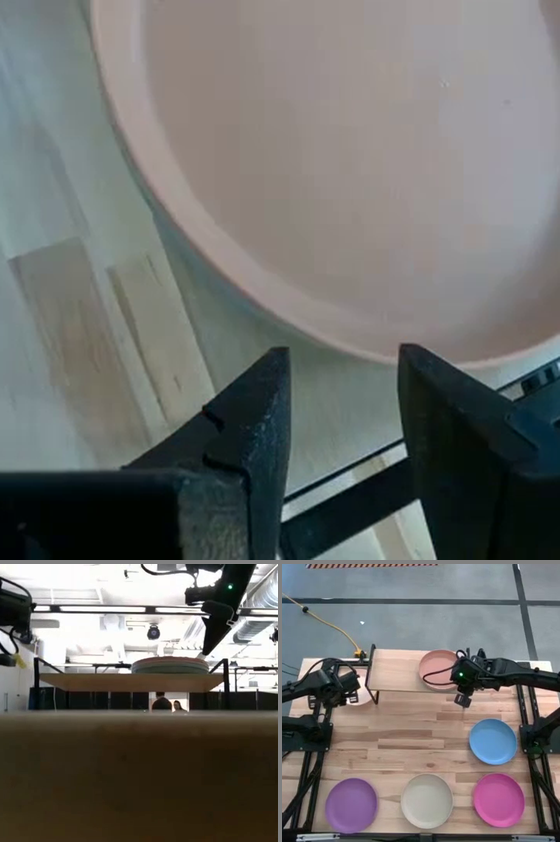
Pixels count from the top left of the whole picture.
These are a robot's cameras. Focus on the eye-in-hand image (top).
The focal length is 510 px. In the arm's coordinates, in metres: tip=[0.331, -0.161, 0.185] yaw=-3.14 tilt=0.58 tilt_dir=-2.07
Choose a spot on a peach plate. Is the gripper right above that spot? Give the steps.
Peach plate: at (416, 156)
Where the gripper would land: (218, 357)
Gap right in the picture ≈ 0.043 m
Gap up in the picture ≈ 0.069 m
Picture right, in the arm's axes = (cos(yaw), sin(yaw)) = (cos(-3.14), sin(-3.14)) = (-1.000, -0.002)
Picture up, in the arm's axes = (-sin(yaw), cos(yaw)) = (0.002, -1.000)
Move = gap right * picture right + gap up * picture up = 0.043 * (-1.000, -0.002) + 0.069 * (0.002, -1.000) = (-0.043, -0.069) m
Target = tip + move = (0.331, -0.161) + (-0.043, -0.069) = (0.288, -0.230) m
Distance to move = sqrt((-0.043)^2 + (-0.069)^2) = 0.081 m
Lined up (within 0.02 m)? 0.081 >= 0.02, so no
